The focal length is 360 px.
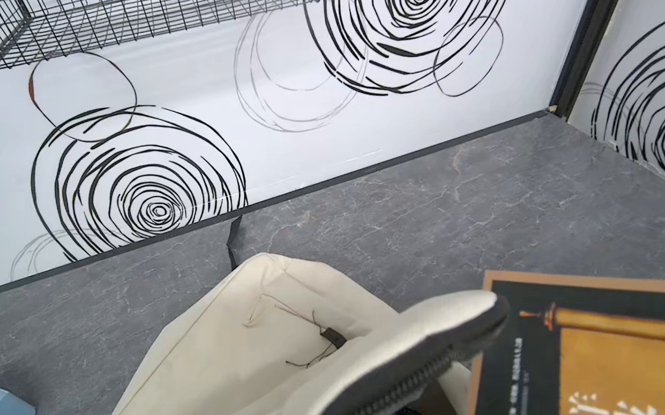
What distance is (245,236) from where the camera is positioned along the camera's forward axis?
0.54 metres

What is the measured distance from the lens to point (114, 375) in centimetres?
39.5

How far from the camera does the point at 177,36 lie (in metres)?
0.45

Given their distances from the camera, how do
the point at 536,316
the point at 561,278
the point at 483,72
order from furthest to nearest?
the point at 483,72, the point at 561,278, the point at 536,316

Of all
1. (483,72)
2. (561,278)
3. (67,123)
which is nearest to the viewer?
(561,278)

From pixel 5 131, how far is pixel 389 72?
1.795 feet

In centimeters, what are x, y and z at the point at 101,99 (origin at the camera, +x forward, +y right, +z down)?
(45.5, -30.9, -13.4)

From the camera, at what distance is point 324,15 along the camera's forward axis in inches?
19.91

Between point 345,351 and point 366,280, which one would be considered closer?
point 345,351

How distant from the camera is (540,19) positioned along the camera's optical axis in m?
0.64

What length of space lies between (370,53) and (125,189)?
0.42m

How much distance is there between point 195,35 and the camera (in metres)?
0.46

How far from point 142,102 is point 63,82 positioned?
92 millimetres

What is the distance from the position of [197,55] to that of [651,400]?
20.44 inches

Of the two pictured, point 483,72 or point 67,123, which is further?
point 483,72

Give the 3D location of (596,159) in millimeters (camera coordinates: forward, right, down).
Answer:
(615, 409, -69)

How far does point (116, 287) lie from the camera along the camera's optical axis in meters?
0.49

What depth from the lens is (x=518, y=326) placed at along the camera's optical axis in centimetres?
21.8

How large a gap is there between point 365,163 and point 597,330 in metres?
0.48

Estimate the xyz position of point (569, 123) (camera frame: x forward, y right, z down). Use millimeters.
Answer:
(687, 412, -136)

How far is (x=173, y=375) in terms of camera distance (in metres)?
0.34

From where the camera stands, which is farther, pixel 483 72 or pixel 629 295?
pixel 483 72

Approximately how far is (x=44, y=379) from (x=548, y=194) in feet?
2.36
